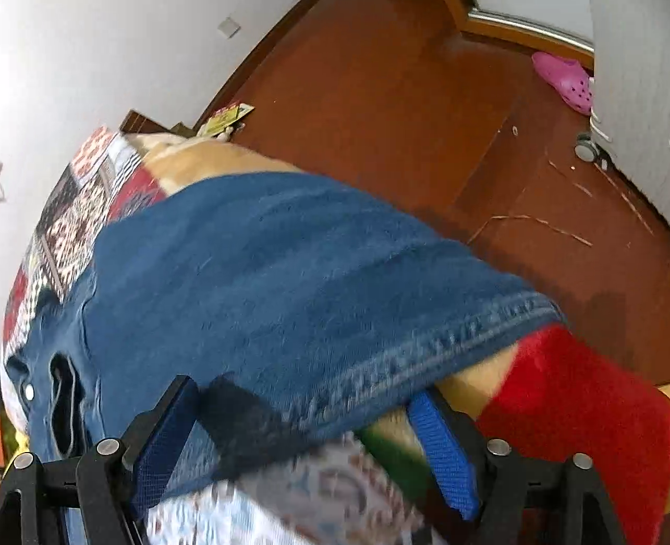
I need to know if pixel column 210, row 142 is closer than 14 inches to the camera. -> yep
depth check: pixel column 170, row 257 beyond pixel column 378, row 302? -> yep
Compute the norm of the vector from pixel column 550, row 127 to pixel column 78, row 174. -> approximately 41.1 inches
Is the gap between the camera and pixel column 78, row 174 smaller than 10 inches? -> nope
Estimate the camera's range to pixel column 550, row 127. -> approximately 22.3 inches
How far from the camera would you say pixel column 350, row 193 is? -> approximately 6.5 inches
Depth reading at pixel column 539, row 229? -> approximately 21.6 inches
